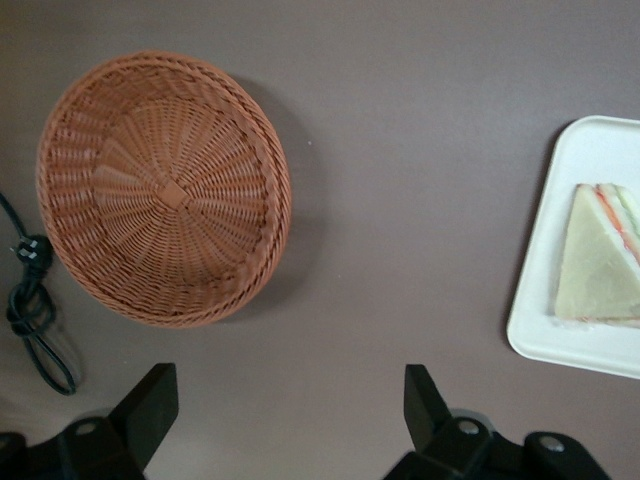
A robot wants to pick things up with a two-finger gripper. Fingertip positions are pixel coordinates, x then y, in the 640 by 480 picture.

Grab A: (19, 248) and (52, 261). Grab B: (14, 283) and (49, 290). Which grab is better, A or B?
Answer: A

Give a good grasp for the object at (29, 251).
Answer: [[9, 240], [61, 271]]

